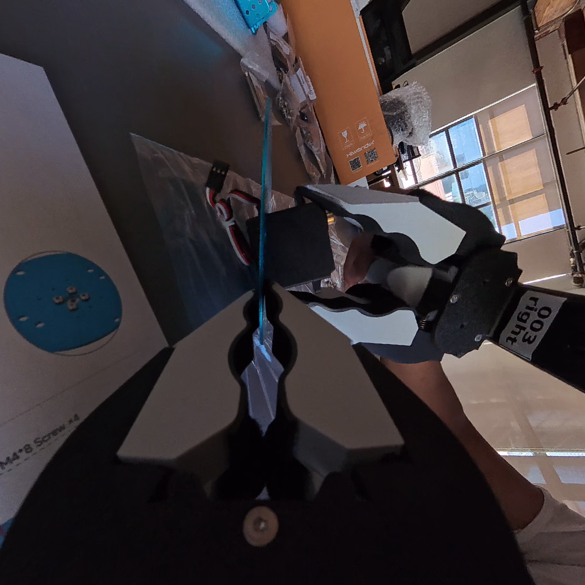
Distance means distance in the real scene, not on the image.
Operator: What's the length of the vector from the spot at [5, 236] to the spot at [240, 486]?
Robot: 0.139 m
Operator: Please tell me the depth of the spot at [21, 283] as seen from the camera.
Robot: 0.085 m
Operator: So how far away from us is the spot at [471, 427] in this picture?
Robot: 0.400 m
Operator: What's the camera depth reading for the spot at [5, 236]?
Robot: 0.085 m
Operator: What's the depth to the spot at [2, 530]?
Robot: 0.065 m
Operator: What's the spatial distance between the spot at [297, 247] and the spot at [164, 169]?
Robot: 0.080 m
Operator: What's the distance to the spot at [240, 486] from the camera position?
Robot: 0.138 m
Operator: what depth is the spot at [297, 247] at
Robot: 0.161 m
